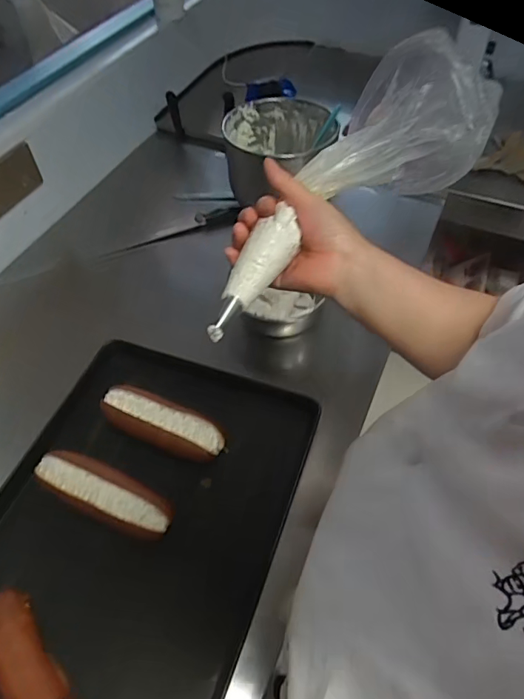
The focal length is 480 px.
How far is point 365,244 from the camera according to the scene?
41.9 cm

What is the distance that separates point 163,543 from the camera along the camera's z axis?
2.073 ft

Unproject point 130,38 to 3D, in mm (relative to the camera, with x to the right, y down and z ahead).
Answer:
(-453, -1073, 1654)

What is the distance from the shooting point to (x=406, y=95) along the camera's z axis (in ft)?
1.469

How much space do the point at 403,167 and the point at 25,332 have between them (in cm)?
96.3

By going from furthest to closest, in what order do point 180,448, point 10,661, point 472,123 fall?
point 180,448 → point 10,661 → point 472,123

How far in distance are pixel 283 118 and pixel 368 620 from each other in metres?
1.062

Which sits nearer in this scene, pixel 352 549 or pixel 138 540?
pixel 352 549

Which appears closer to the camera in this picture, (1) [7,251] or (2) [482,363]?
(2) [482,363]

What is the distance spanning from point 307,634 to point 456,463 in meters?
0.129

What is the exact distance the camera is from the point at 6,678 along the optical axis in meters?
0.556

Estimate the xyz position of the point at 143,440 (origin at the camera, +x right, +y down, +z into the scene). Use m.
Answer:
(-0.182, 0.140, 0.740)

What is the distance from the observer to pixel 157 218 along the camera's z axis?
1157 mm

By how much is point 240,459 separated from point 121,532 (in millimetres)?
196

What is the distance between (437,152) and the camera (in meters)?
0.453

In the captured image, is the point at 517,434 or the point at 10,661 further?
the point at 10,661

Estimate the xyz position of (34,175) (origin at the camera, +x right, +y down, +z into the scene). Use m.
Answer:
(-0.486, -0.372, 1.025)

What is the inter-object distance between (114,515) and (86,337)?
2.217ft

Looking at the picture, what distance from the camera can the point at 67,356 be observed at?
47.69 inches

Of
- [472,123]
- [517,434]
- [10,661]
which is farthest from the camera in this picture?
[10,661]

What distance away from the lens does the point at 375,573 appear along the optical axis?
0.882ft

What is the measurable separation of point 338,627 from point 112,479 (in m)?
0.489

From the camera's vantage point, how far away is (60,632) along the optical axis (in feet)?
1.947
